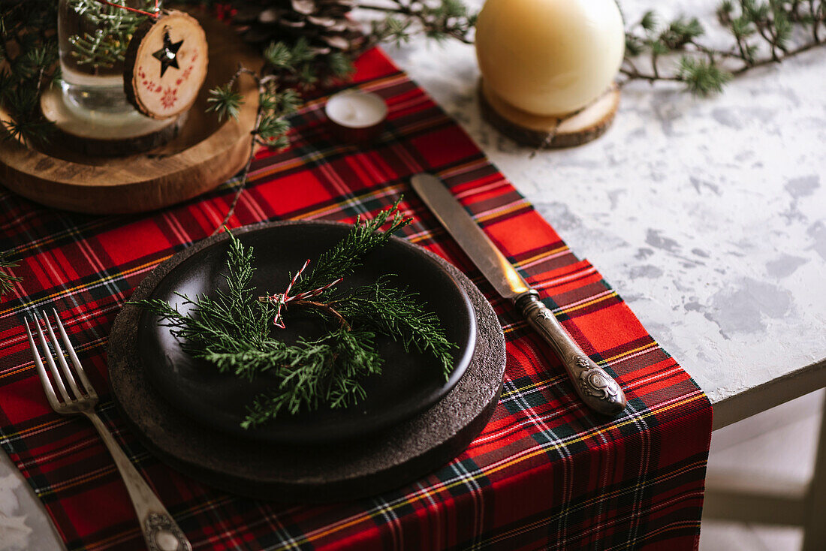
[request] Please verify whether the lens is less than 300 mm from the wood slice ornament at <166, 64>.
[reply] No
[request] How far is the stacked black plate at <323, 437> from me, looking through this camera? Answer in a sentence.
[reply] From the viewpoint of this photo, the stacked black plate at <323, 437> is 612 mm away.
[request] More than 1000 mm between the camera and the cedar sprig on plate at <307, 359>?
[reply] No
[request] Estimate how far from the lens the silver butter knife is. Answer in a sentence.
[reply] The distance from the camera to the silver butter knife comes out to 735 mm.
